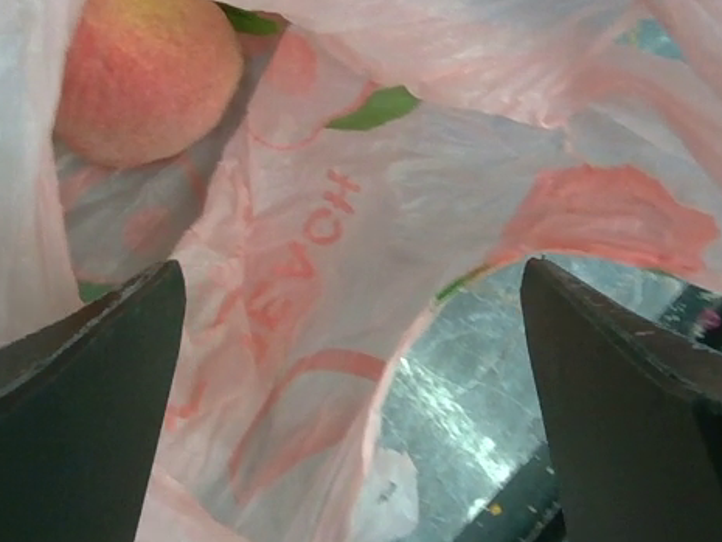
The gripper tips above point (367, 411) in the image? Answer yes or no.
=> yes
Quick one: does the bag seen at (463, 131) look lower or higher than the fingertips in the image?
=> higher
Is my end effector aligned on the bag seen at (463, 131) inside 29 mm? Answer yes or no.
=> no
